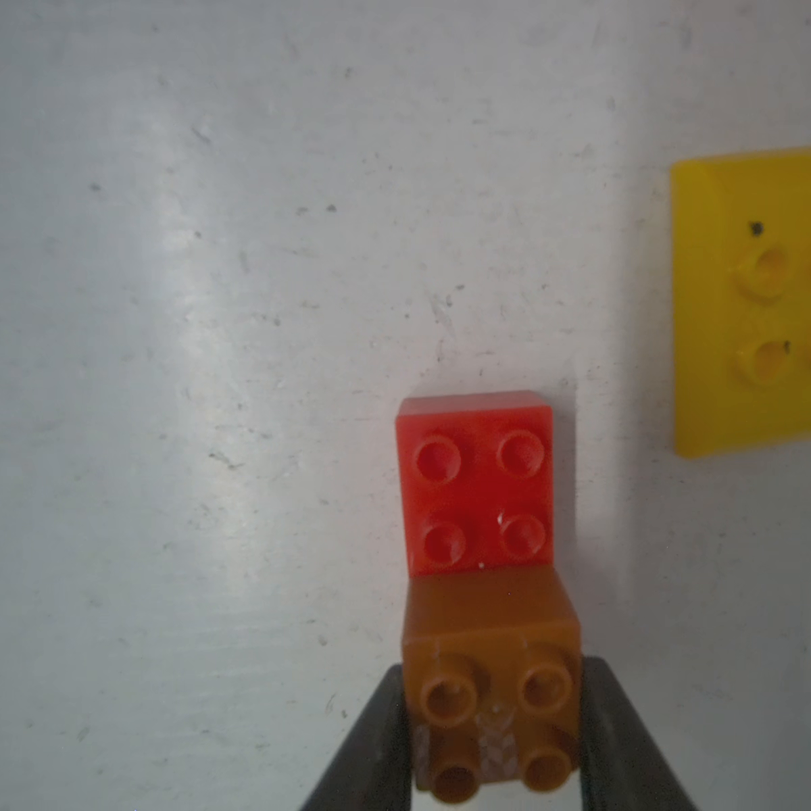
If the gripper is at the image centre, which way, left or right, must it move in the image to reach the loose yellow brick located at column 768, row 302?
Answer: right
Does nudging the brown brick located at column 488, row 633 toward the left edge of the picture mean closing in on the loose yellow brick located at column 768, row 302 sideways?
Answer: no
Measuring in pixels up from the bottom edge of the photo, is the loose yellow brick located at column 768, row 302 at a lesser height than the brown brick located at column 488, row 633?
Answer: no
